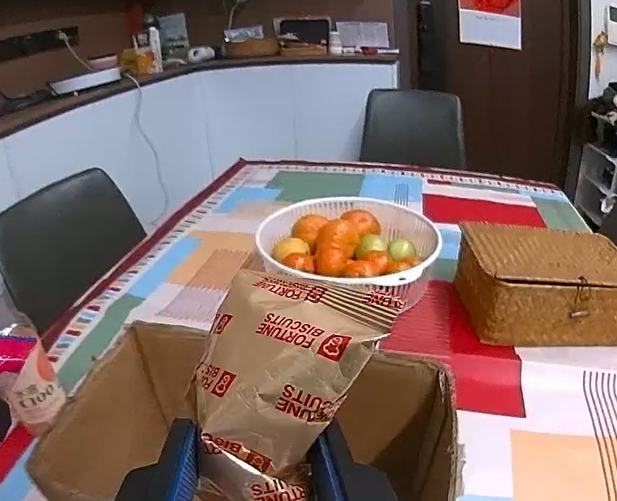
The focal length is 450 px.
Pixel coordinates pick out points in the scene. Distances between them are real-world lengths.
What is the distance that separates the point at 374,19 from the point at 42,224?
1.779 metres

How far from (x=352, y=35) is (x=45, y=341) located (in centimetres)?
192.9

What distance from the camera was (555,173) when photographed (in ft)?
7.226

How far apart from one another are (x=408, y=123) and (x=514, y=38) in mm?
1013

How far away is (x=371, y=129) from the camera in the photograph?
1647 millimetres

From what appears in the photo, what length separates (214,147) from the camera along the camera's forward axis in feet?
6.908

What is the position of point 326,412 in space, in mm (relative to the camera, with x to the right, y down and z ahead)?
(5, 36, 96)

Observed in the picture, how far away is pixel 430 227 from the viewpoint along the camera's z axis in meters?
0.637

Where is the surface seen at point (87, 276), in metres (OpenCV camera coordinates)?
(-0.469, 0.047, 0.870)

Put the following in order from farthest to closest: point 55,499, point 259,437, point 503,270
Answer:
point 503,270, point 55,499, point 259,437

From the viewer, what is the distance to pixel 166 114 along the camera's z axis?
1.700 metres

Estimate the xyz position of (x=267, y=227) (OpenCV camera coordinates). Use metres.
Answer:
(-0.060, -0.034, 0.658)

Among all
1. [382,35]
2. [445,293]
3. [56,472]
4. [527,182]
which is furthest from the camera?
[382,35]

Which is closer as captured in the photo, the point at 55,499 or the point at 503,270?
the point at 55,499

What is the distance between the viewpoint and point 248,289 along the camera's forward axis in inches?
4.59

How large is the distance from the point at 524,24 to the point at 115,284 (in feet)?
7.523

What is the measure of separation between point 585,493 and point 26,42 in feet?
6.545

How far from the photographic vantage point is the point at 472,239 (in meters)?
0.554

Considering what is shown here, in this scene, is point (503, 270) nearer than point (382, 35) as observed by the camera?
Yes

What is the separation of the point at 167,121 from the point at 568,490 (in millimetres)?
1780

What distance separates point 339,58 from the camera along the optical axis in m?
1.811

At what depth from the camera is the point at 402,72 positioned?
195.4 cm
